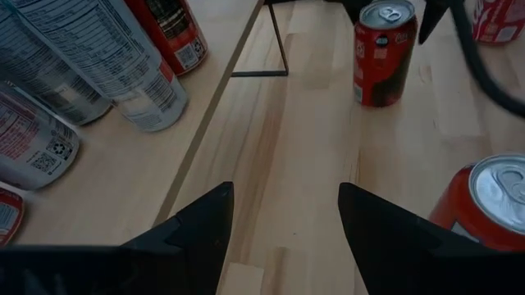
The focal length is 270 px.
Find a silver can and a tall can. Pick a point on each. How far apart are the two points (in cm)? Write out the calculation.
Silver can: pixel (90, 29), depth ≈ 15.9 cm
Tall can: pixel (385, 28), depth ≈ 27.1 cm
Gap in the image plane ≈ 23.6 cm
Depth gap = 27.1 − 15.9 = 11.2 cm
Distance = √(gap in the image plane² + depth gap²) = √(23.6² + 11.2²) = 26.1 cm
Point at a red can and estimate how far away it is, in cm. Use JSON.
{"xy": [478, 210], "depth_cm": 16.2}
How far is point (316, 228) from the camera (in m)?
0.299
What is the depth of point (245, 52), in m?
0.518
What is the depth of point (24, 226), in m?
0.212
